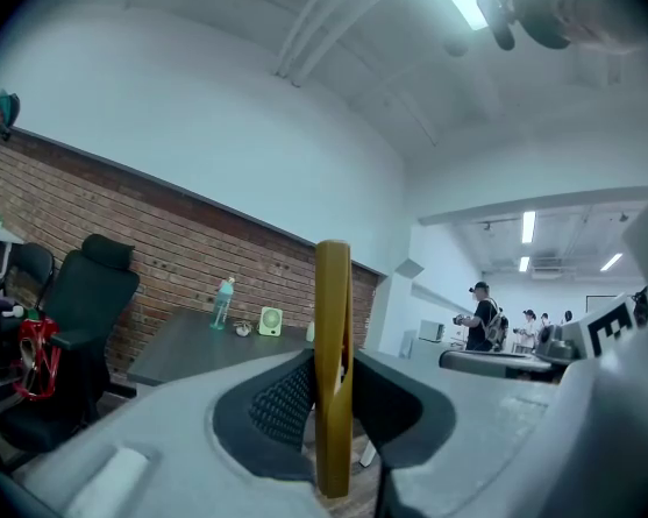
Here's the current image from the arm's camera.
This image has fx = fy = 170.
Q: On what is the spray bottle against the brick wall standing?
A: The spray bottle is standing on a dark grey tabletop.
Q: Estimate how far from the lens the spot at pixel (x=240, y=320) is.
A: Around 1079 millimeters
Q: Along the viewing direction, how far away is the spot at pixel (x=268, y=144)?
A: Around 1123 millimeters
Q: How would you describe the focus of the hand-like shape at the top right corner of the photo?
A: The shape at the top right corner appears blurred and out of focus.
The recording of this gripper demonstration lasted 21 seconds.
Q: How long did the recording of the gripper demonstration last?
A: The recording lasted 21 seconds.
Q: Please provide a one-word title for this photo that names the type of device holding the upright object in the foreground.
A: Gripper
Q: What is the depth value of the point @ (x=332, y=352)?
A: Around 90 millimeters
